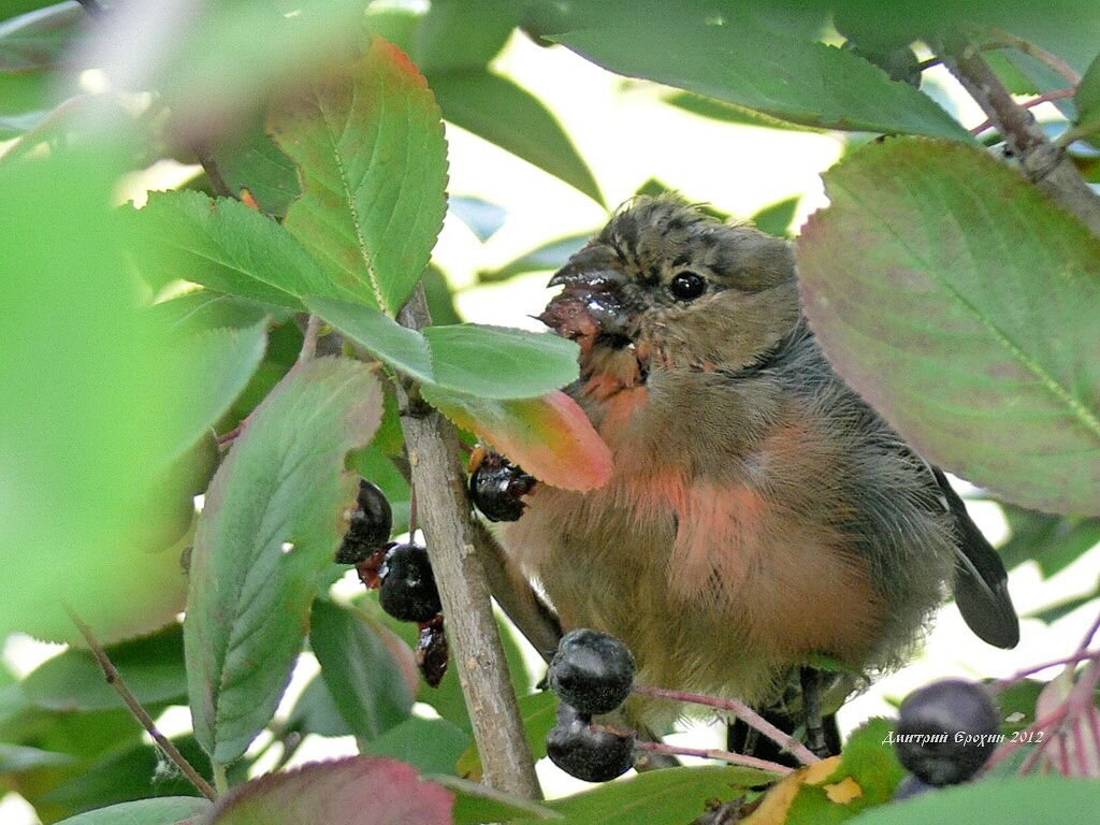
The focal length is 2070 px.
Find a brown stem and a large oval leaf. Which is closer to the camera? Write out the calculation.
Brown stem: pixel (465, 585), depth ≈ 36.5 cm
Large oval leaf: pixel (270, 547), depth ≈ 31.8 cm
Compare the depths: 31.8 < 36.5
Answer: large oval leaf
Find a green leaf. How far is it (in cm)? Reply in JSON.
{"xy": [761, 73], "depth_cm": 34.2}
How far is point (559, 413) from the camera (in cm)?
33.2
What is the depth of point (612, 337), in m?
0.524
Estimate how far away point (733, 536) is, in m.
0.488
